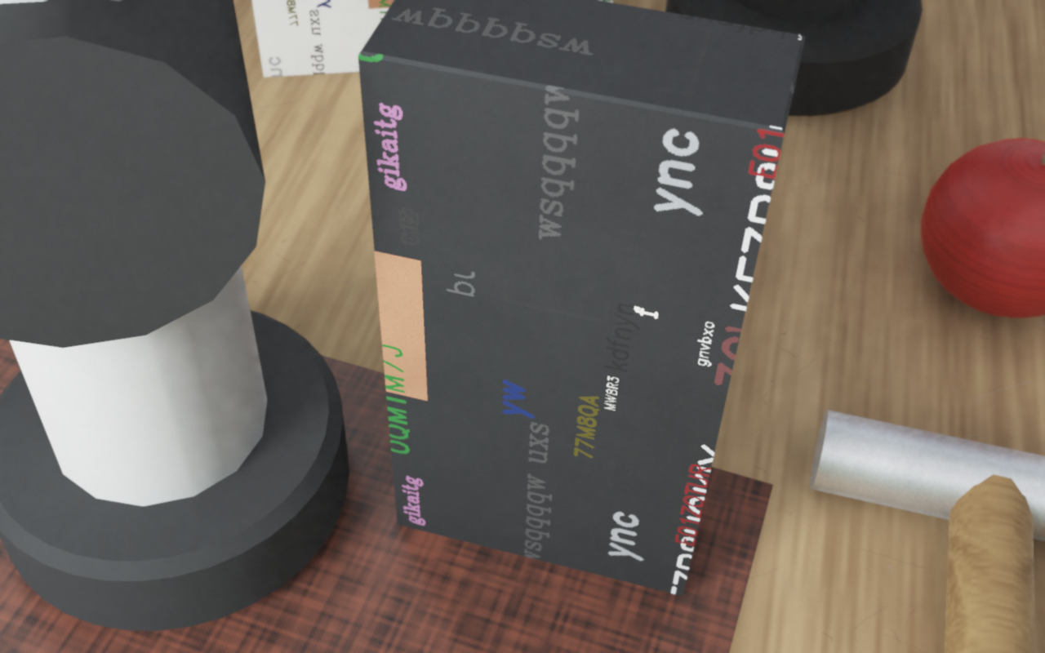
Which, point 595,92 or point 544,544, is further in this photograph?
point 544,544

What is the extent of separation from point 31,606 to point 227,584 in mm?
65

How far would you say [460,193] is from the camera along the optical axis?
292 millimetres

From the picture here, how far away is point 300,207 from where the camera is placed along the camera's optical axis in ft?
1.661

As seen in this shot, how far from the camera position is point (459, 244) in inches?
11.94

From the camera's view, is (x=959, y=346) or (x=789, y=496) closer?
(x=789, y=496)

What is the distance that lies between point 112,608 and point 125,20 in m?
0.184

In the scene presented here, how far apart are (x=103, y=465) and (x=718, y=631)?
0.187 metres

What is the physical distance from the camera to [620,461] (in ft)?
1.134

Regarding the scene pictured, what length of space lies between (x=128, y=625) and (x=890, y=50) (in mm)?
387

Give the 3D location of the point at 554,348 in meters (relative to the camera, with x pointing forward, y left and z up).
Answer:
(0.320, -0.008, -0.006)

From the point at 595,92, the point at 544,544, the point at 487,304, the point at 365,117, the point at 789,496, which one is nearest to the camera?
the point at 595,92

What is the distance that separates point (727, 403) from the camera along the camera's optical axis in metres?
0.440

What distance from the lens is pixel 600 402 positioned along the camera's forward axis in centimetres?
33.0

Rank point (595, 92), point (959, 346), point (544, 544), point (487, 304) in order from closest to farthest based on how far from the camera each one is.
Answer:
point (595, 92), point (487, 304), point (544, 544), point (959, 346)

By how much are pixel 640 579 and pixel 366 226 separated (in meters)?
0.193

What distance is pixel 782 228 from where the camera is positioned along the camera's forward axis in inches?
19.86

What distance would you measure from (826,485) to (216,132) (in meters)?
0.233

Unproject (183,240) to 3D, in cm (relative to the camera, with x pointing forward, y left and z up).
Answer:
(27.7, 7.6, 1.9)

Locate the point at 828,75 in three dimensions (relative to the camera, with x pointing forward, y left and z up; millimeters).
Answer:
(537, -132, 108)

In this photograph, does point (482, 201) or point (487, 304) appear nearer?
point (482, 201)

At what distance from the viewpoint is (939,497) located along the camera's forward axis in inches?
15.42

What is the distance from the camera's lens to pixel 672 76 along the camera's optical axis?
0.877 ft
